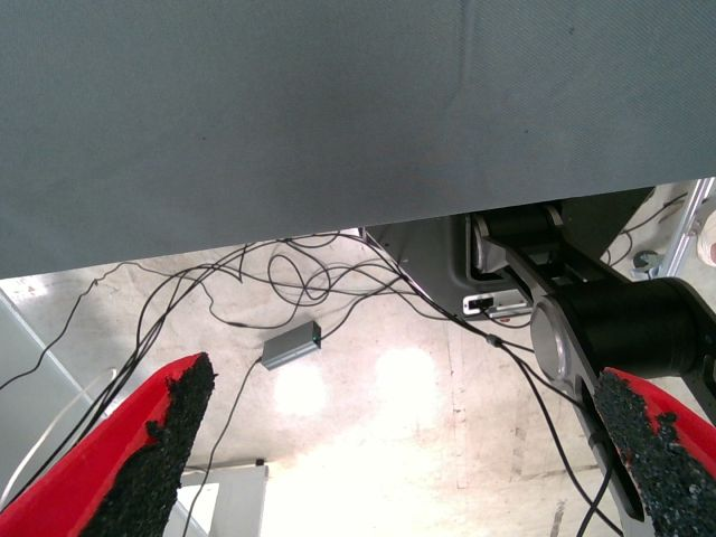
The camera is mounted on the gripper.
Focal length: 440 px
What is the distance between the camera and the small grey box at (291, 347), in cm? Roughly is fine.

139 cm.

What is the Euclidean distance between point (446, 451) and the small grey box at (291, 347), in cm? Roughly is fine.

100 cm.

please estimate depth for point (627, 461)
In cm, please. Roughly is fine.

9 cm.

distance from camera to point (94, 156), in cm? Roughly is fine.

21 cm.

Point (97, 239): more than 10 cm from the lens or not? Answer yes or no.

Yes.

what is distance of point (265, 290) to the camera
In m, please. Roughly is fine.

1.35 m.

